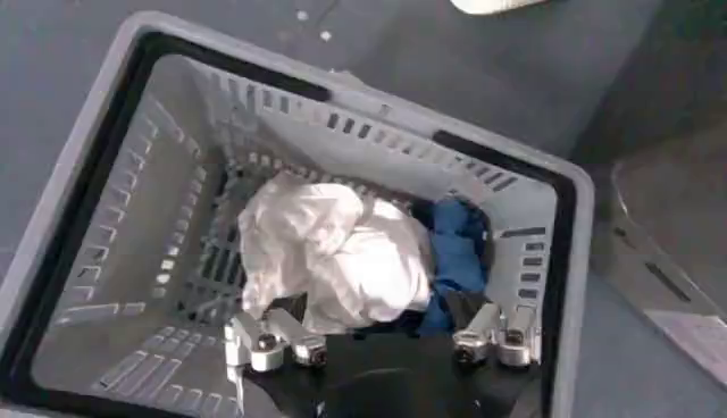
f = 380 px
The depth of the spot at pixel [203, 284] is 0.41 m.
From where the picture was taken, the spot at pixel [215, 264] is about 0.42 m away.
